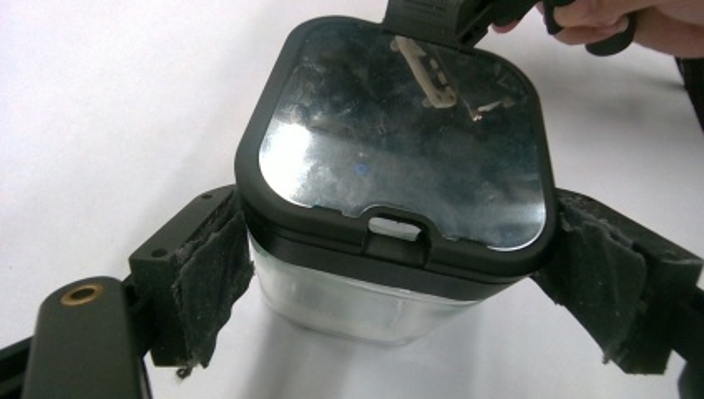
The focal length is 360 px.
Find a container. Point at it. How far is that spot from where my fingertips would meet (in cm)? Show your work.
Where the fingertips would meet: at (384, 206), depth: about 11.2 cm
Container: at (394, 175), depth: about 8.3 cm
Forward = object depth - fingertip depth = 8.3 - 11.2 = -2.9 cm
Right of the fingertips: about 0.0 cm
Down from the fingertips: about -0.7 cm
Straight-line distance = sqrt(forward^2 + right^2 + down^2) = sqrt((-2.9)^2 + 0.0^2 + (-0.7)^2) = 3.0 cm
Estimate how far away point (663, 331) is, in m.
0.064
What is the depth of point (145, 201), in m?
0.160
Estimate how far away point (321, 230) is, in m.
0.074
